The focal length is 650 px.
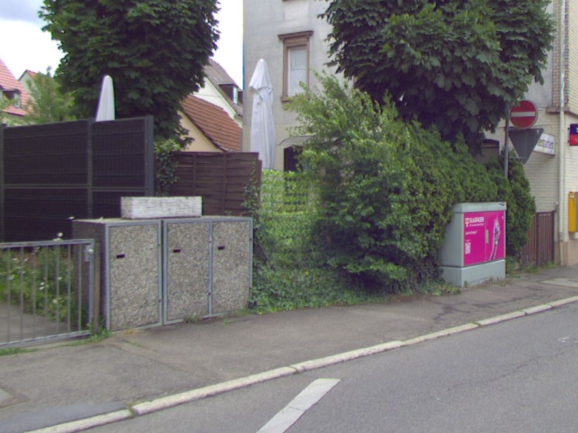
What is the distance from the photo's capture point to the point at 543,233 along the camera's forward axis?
15.5m

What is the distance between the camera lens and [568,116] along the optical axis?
633 inches

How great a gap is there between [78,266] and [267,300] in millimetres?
2475

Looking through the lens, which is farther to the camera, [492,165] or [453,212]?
[492,165]

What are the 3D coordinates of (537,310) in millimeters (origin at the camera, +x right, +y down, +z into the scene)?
(3813, 1390, 9637)

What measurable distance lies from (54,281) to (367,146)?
515 centimetres

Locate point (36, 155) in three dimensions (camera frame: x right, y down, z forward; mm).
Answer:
(-4189, -1000, 11249)

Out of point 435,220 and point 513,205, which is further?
point 513,205

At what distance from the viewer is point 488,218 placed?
12.2m

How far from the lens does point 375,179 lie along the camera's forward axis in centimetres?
1044

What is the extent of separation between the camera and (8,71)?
195ft

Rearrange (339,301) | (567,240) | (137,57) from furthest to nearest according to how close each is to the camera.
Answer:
(137,57) → (567,240) → (339,301)

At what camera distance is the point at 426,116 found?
42.7 feet

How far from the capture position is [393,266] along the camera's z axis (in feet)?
32.5

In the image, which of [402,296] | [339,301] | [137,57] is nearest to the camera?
[339,301]

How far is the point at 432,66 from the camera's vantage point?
11472 millimetres

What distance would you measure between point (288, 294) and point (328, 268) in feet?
3.70

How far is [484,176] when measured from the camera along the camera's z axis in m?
12.4

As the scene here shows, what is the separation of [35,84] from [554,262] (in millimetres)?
24918

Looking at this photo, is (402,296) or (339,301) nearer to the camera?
(339,301)

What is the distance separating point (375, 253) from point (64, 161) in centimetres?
519

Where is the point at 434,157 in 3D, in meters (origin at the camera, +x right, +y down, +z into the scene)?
(2.67, -1.05, 11.61)

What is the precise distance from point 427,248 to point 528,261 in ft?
16.3
